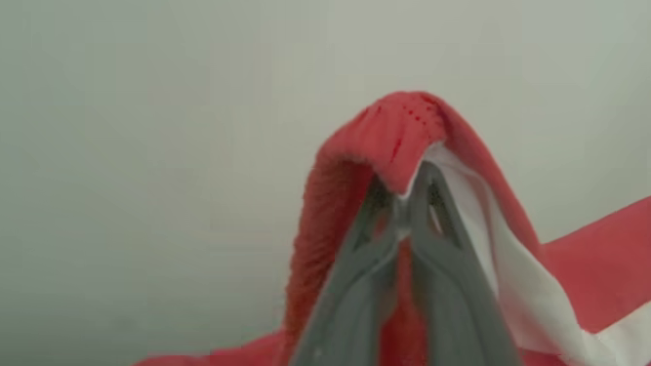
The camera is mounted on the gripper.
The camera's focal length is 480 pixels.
### How far back from the lens is the point at (107, 363)?
14.5 in

### Camera distance of the point at (323, 36)?
12.2 in

### Let me check the distance from the point at (323, 36) to the point at (429, 31).
3.4 in

### Give me the direct distance from the point at (536, 179) to the point at (19, 252).
17.3 in

